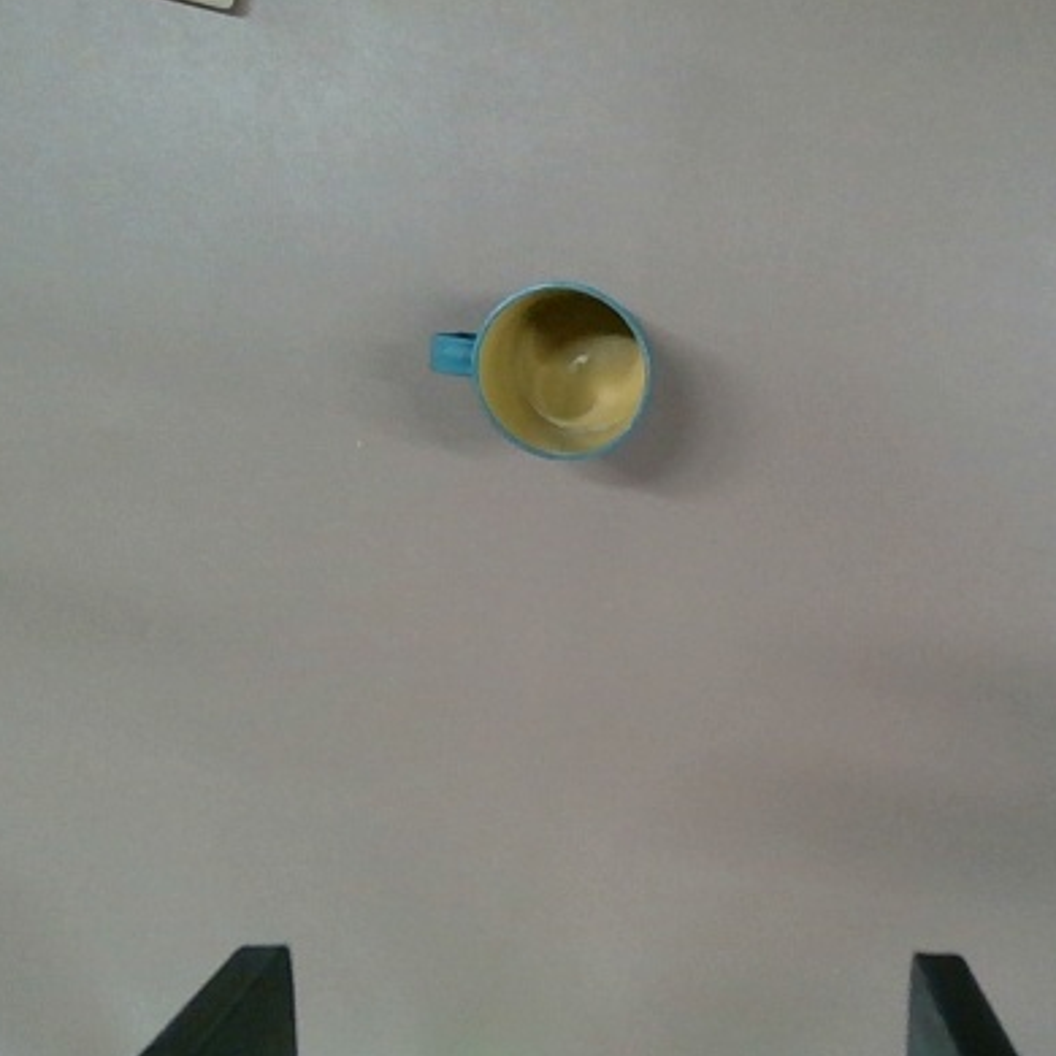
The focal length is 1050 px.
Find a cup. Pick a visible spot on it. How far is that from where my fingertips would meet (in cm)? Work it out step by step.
Where the fingertips would meet: at (612, 976), depth ≈ 16.4 cm
Cup: at (556, 361), depth ≈ 57.4 cm
Forward = object depth − fingertip depth = 57.4 − 16.4 = 41.0 cm
Right of the fingertips ≈ -5.7 cm
Down from the fingertips ≈ -18.7 cm
Total distance = √(forward² + right² + down²) = √(41.0² + (-5.7)² + (-18.7)²) = 45.4 cm
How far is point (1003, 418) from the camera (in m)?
0.583
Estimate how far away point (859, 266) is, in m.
0.563
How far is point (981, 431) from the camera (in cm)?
58.6
